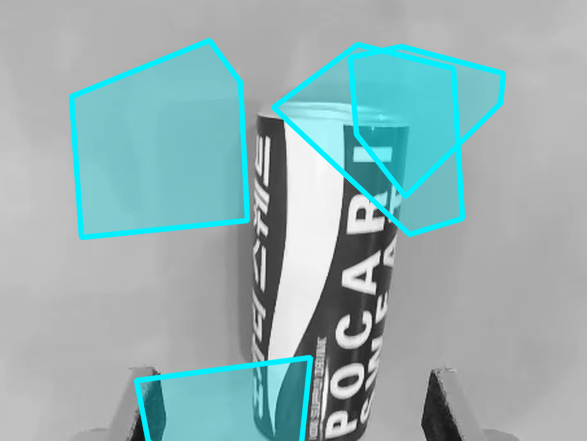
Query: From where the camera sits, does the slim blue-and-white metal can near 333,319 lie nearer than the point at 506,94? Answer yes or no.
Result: Yes
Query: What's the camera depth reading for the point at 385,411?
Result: Close to 9.2 inches.
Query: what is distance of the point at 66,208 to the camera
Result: It's roughly 7.0 inches from the lens.
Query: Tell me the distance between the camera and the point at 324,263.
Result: Maybe 5.8 inches.
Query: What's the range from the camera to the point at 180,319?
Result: It's roughly 7.9 inches from the lens.
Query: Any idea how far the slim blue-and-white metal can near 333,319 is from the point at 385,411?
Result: About 4.4 inches, straight-line.
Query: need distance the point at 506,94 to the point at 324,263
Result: Just about 4.7 inches.
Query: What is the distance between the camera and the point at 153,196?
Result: I'd say 7.2 inches.
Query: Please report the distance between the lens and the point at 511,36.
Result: I'd say 7.2 inches.
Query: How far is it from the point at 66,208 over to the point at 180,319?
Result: Straight line: 2.7 inches.
